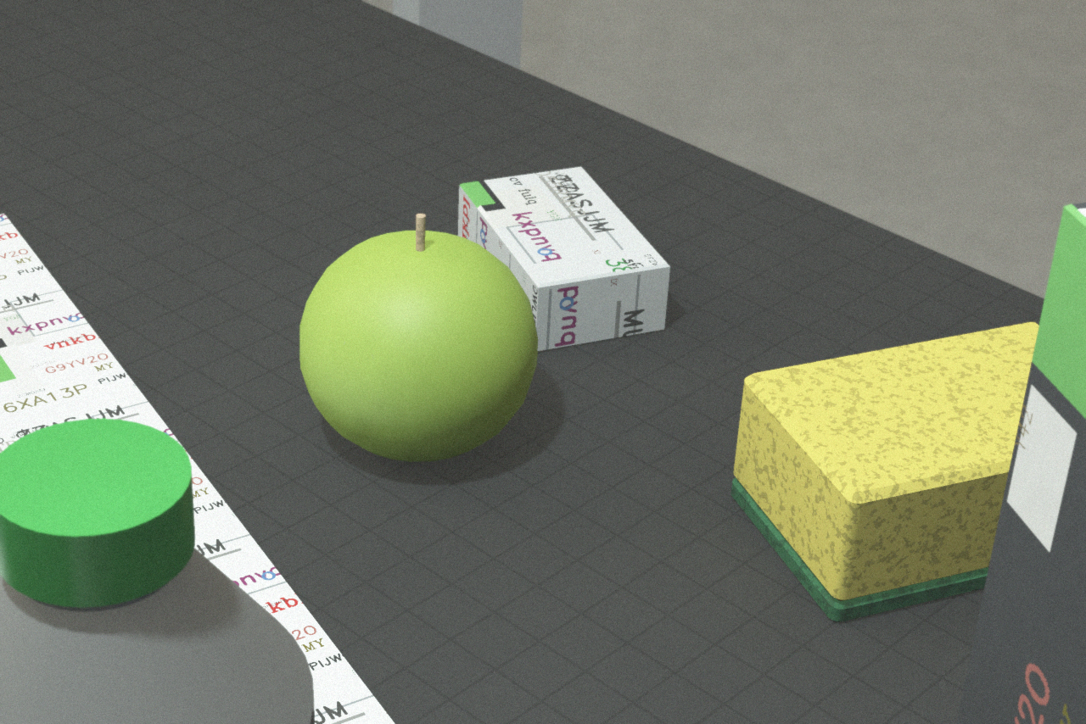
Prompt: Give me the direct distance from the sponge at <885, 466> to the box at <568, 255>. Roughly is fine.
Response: That's roughly 0.15m.

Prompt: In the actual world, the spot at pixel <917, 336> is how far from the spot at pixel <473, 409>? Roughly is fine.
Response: roughly 0.17m

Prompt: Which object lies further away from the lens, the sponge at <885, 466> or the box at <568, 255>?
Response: It's the box.

